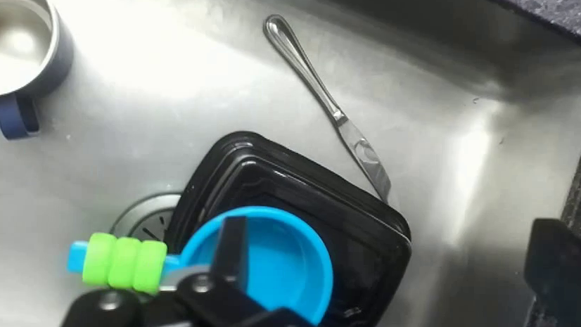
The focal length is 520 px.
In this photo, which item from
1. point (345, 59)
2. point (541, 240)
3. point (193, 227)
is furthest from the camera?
point (345, 59)

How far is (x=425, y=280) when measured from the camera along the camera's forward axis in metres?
0.513

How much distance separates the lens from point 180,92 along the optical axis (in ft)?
1.471

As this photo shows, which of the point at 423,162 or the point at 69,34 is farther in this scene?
the point at 423,162

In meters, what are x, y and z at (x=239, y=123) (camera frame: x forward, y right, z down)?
(0.464, -0.046, -0.036)

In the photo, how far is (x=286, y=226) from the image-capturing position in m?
0.392

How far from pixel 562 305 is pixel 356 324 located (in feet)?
1.124

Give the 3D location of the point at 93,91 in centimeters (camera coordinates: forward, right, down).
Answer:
(43.1, -16.3, -6.0)

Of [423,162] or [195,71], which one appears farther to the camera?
[423,162]

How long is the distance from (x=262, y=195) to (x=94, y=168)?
0.470 ft

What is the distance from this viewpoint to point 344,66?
1.580 ft

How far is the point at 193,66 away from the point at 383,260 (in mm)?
239

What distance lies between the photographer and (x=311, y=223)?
17.19 inches

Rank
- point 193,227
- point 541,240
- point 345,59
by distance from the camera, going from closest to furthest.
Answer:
point 541,240, point 193,227, point 345,59

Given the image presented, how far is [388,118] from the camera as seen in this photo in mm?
498

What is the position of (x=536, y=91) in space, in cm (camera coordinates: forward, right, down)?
(47.1, 22.5, -6.6)

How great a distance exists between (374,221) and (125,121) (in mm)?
231

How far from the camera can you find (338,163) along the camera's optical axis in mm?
490

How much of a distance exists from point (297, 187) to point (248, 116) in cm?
8.3

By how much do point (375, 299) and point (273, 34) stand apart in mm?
254

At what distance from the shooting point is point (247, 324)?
0.094m

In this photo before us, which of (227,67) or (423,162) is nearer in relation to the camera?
(227,67)

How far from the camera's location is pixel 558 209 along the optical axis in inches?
16.40
